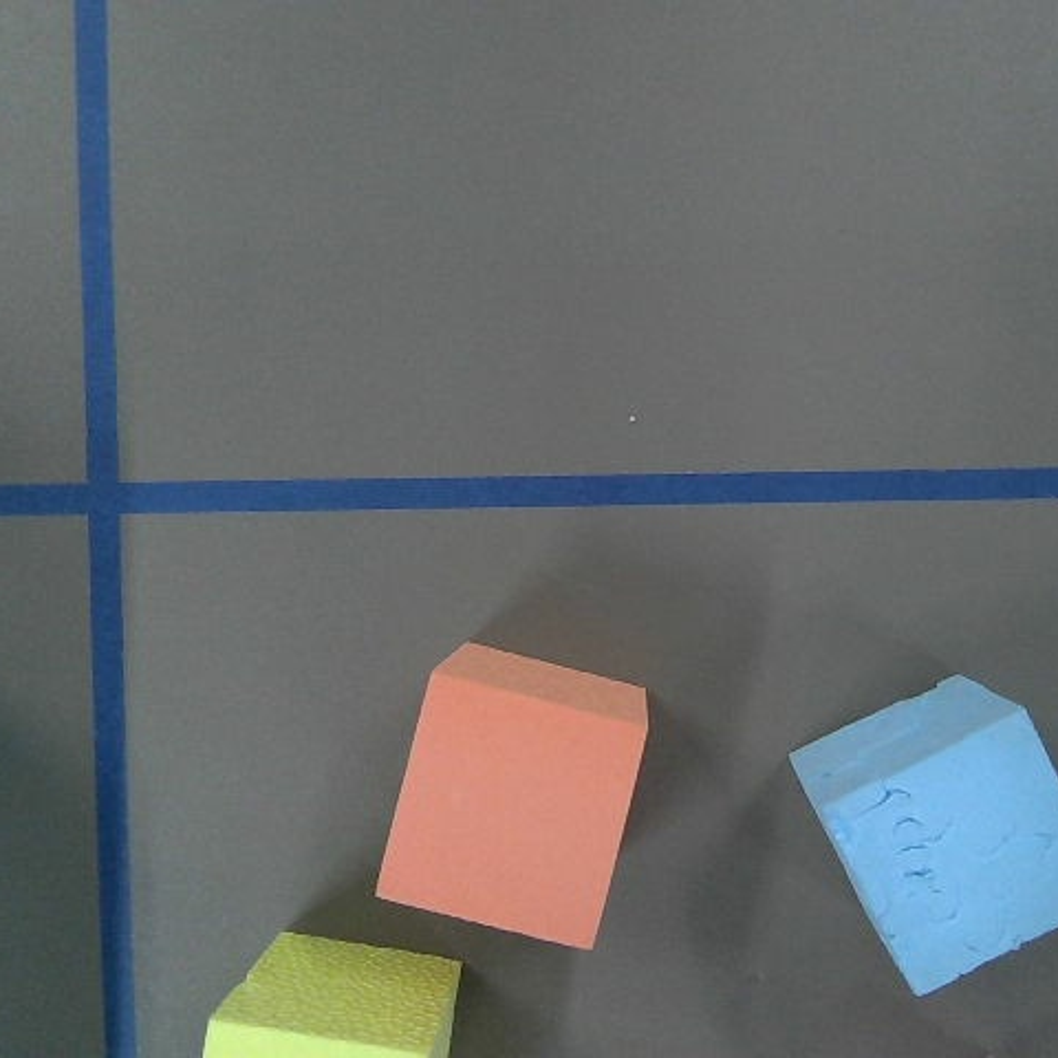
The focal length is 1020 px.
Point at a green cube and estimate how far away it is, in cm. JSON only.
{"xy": [320, 997], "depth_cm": 29.5}
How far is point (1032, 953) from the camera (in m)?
0.34
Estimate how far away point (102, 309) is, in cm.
32.4
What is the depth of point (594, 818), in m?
0.27
